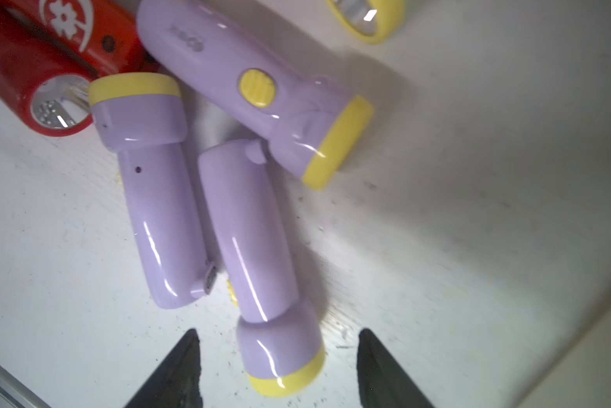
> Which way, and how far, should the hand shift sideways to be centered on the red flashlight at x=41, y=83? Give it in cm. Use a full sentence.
Centering the tool tip on the red flashlight at x=41, y=83 calls for a sideways translation of 12.8 cm to the left.
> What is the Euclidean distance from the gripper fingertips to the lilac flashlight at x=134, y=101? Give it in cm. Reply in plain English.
Distance from the fingertips to the lilac flashlight at x=134, y=101: 12.0 cm.
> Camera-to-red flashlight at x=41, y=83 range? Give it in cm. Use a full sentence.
The estimated depth of the red flashlight at x=41, y=83 from the camera is 14.0 cm.
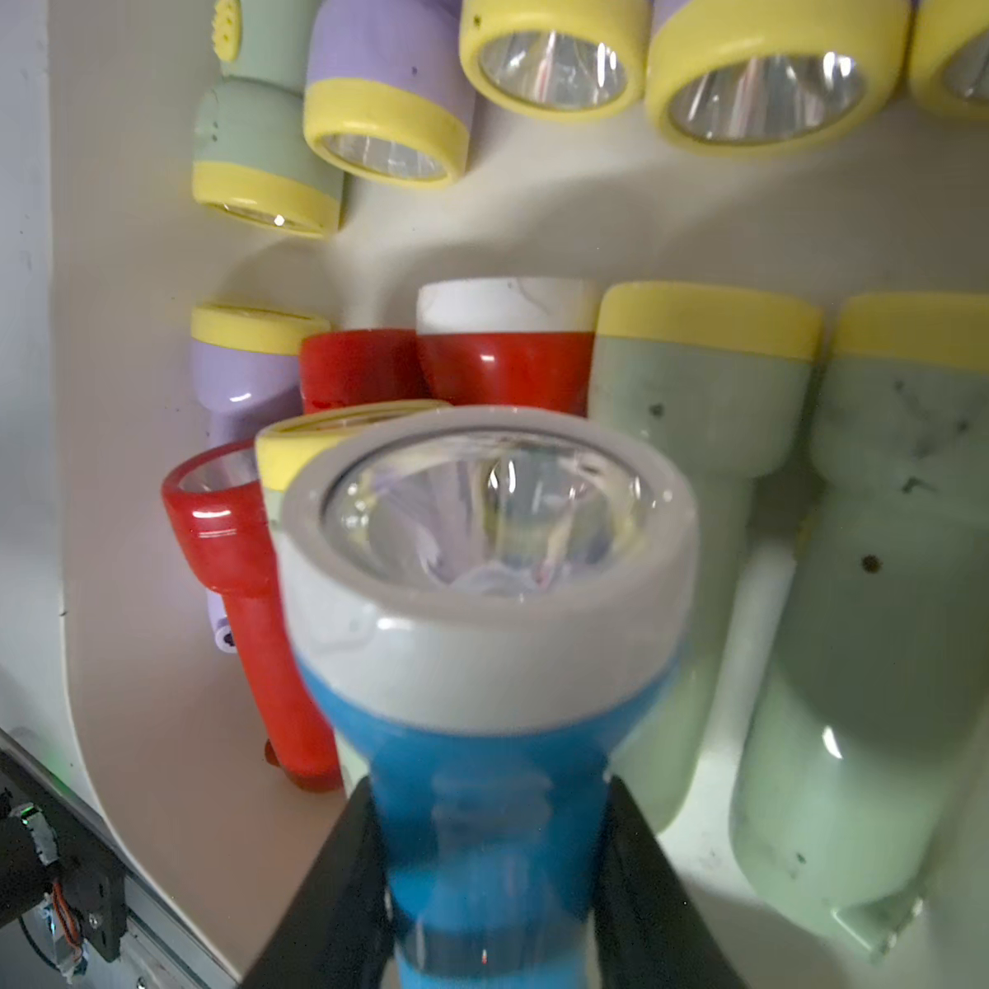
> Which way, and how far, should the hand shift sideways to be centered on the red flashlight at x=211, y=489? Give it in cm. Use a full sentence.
Centering the tool tip on the red flashlight at x=211, y=489 calls for a sideways translation of 8.4 cm to the left.
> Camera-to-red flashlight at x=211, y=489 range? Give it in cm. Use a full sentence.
The estimated depth of the red flashlight at x=211, y=489 from the camera is 16.5 cm.
